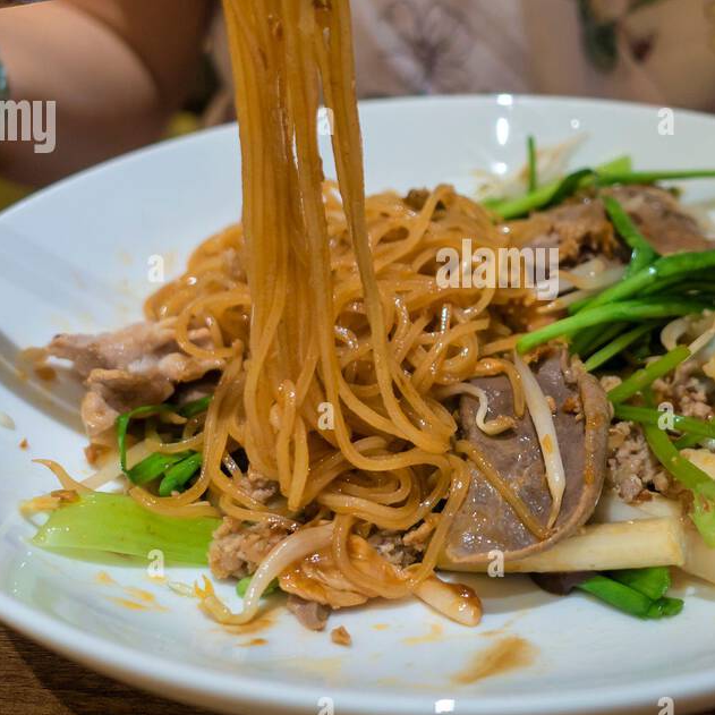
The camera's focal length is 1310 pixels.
I'd like the distance from the camera to the slice of cooked meat @ <527, 464>. Use millimetres.
260 millimetres.
camera to the noodle pile distance pls
Use millimetres.
258 millimetres.
Depth order question: does the green leafy vegetable @ <611, 316> come after the white ceramic plate going away from the camera? (yes/no)
Yes.
